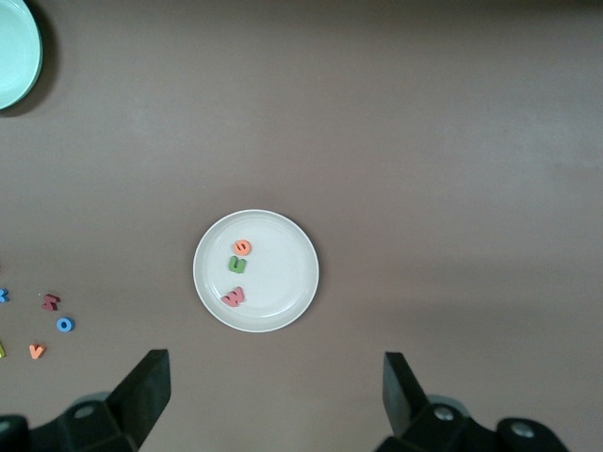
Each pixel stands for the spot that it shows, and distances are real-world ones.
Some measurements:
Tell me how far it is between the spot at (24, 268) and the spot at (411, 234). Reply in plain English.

Best guess: 65.1 centimetres.

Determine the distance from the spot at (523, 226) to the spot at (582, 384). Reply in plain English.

Around 28.9 centimetres.

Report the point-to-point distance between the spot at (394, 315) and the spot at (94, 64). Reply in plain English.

It's about 62.5 centimetres.

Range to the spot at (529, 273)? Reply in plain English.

It's roughly 58.3 centimetres from the lens.

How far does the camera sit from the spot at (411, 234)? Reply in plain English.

58.2 centimetres, roughly.

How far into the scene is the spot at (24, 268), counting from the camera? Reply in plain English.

61.4 centimetres, roughly.

